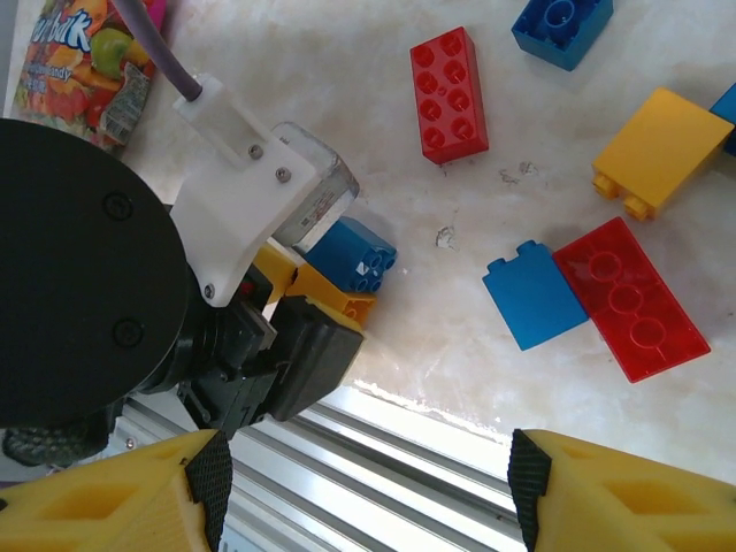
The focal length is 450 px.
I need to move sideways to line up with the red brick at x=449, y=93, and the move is 0.043 m right.
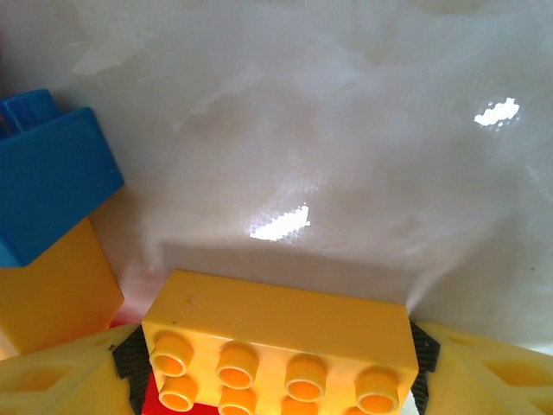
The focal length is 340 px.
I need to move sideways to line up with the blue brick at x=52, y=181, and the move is 0.043 m left.
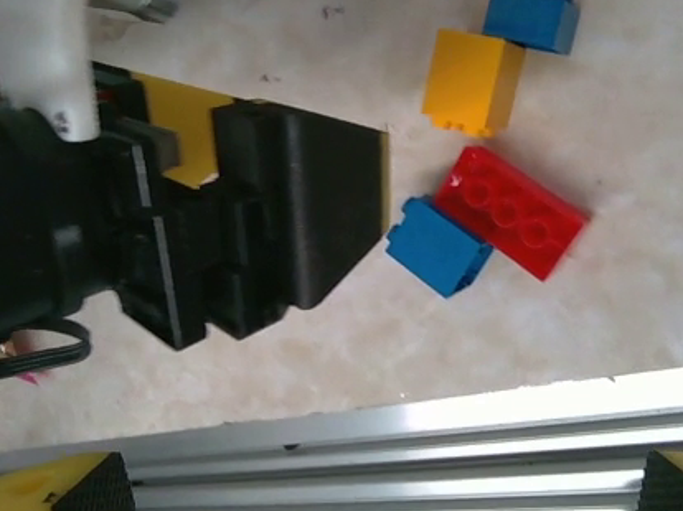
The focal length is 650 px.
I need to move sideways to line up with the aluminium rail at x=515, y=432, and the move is 0.067 m right.
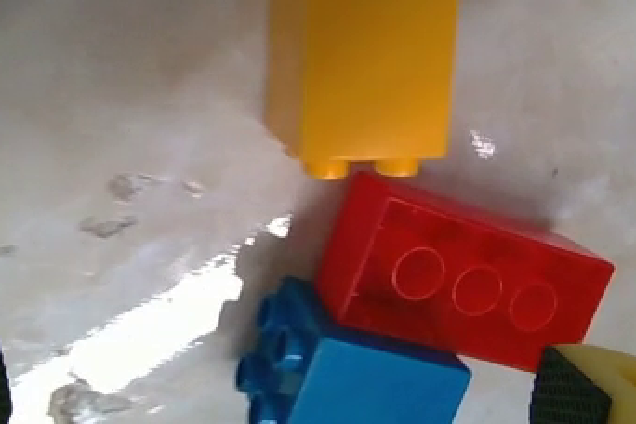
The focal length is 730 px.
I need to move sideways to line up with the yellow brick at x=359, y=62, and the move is 0.017 m right.
